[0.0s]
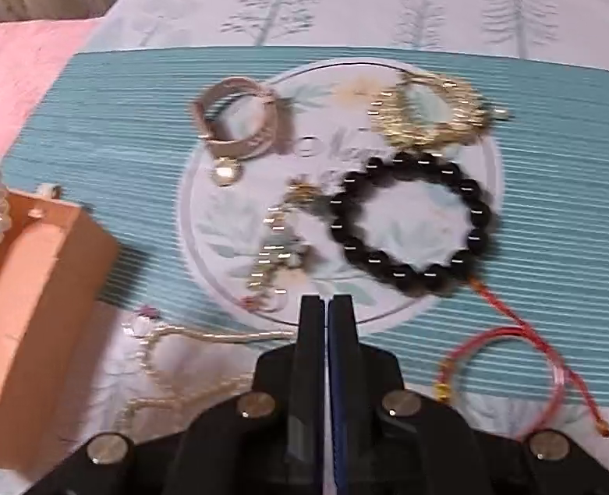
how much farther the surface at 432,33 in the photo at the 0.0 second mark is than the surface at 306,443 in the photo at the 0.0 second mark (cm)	25
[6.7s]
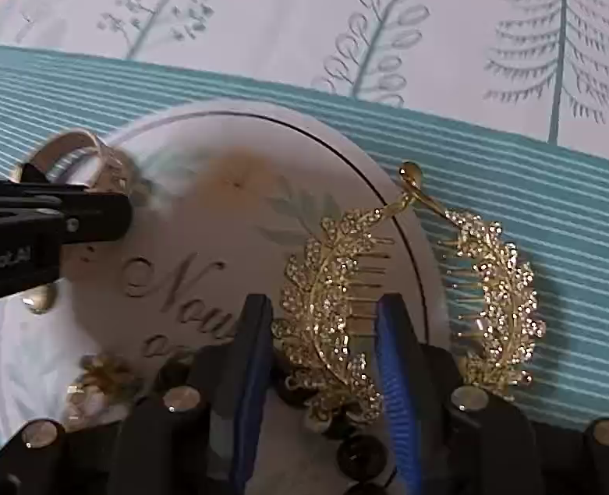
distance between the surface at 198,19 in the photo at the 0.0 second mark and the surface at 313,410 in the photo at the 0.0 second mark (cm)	42
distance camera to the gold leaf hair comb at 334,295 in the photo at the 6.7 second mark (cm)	14
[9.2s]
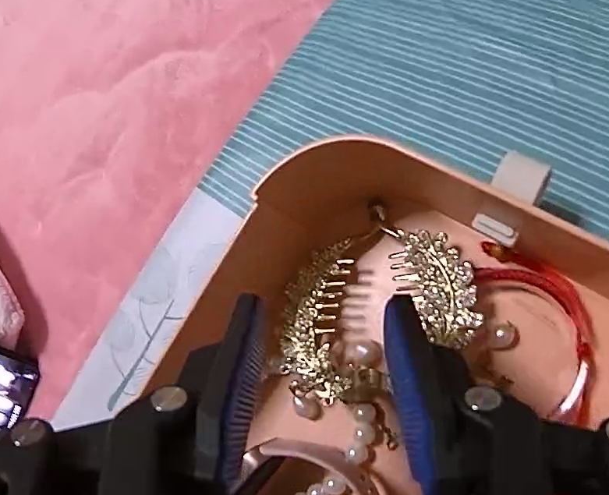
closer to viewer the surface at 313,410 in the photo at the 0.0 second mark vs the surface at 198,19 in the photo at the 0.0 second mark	surface at 313,410 in the photo at the 0.0 second mark
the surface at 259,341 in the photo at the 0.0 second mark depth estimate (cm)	25
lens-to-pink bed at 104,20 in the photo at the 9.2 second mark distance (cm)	57
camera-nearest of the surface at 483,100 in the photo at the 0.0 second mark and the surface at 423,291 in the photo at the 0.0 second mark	surface at 423,291 in the photo at the 0.0 second mark
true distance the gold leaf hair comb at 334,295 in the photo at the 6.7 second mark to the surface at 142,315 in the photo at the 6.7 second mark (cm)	8
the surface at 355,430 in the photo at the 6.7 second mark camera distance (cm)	14
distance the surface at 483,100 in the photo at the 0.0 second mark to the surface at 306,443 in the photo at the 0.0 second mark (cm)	27
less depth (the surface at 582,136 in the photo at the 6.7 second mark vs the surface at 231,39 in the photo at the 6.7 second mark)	surface at 582,136 in the photo at the 6.7 second mark
